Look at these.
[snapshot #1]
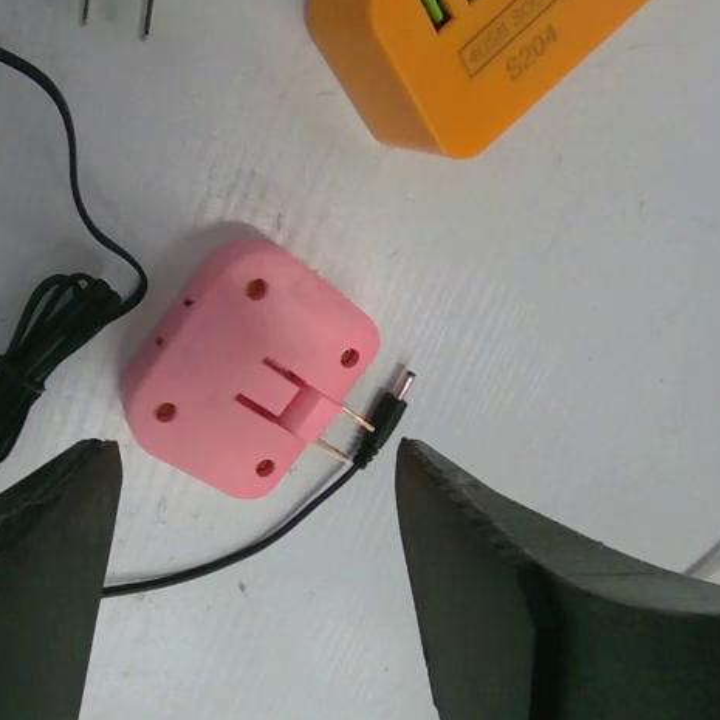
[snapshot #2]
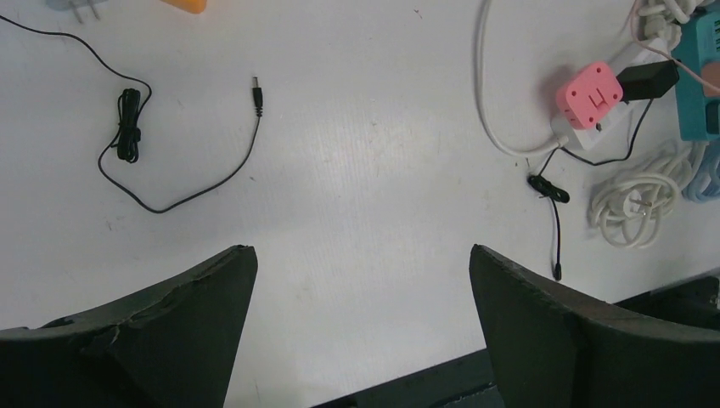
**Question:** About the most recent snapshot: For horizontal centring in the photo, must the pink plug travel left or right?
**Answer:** Left.

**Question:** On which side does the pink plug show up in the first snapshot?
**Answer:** Left.

